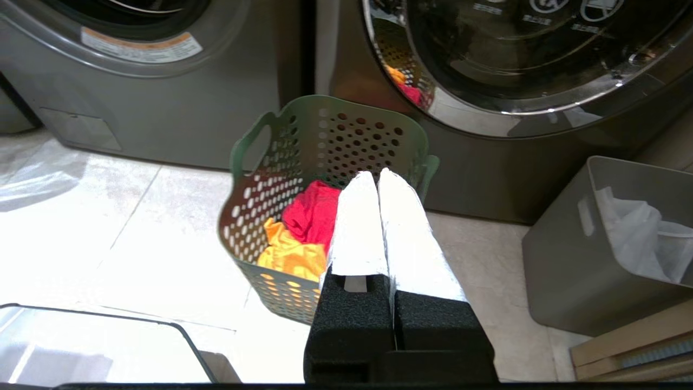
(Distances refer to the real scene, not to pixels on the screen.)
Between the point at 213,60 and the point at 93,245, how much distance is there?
19.69 inches

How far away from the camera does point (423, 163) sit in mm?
575

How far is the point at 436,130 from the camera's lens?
27.83 inches

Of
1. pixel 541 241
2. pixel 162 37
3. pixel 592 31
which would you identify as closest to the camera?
pixel 592 31

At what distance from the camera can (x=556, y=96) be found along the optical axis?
60.5cm

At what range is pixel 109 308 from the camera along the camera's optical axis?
715 mm

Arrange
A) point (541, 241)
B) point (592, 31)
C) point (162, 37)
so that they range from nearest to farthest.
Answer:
point (592, 31) < point (162, 37) < point (541, 241)

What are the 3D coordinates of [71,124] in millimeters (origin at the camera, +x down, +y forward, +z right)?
(-163, 839, -665)

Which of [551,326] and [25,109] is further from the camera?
[25,109]

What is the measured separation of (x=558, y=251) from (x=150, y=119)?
927mm

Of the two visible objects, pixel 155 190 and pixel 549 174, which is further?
pixel 155 190

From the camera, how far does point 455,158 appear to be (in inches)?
29.96

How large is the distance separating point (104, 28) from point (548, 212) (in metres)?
0.989

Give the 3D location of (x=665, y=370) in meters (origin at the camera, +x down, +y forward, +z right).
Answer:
(0.237, 0.463, 0.420)

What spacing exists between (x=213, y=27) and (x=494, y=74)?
505 mm

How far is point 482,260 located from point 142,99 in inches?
33.83

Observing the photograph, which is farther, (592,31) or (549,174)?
(549,174)

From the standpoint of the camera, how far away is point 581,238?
2.102 feet

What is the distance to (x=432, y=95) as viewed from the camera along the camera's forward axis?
2.076 feet

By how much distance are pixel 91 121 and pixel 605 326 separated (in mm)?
1210

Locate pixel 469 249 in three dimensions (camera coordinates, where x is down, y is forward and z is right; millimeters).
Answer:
(142, 874, 298)

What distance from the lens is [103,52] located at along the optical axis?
69.6 centimetres

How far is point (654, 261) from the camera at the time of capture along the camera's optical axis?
0.762 metres
